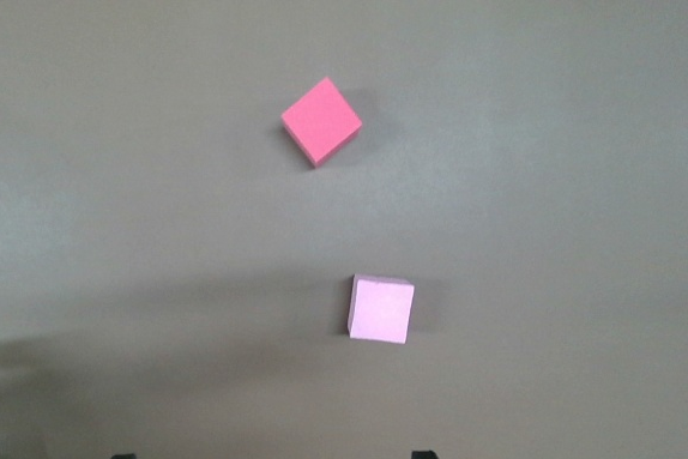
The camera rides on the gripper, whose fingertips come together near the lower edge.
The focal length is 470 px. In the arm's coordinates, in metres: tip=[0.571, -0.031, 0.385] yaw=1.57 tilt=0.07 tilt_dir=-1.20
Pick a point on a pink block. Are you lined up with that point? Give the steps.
Pink block: pixel (321, 120)
Spot straight below the gripper: (316, 293)
Offset right in the picture: about 0.009 m
Offset up in the picture: about 0.184 m
Picture right, in the arm's axes = (cos(yaw), sin(yaw)) = (cos(1.57), sin(1.57)) = (0.001, 1.000)
Picture up, in the arm's axes = (-sin(yaw), cos(yaw)) = (-1.000, 0.001)
Move = offset right * picture right + offset up * picture up = 0.009 * (0.001, 1.000) + 0.184 * (-1.000, 0.001) = (-0.184, 0.009) m
New position = tip + move = (0.571, -0.031) + (-0.184, 0.009) = (0.387, -0.022) m
Length of the move = sqrt((-0.184)^2 + 0.009^2) = 0.184 m
Lined up (within 0.02 m)? 0.184 >= 0.02, so no
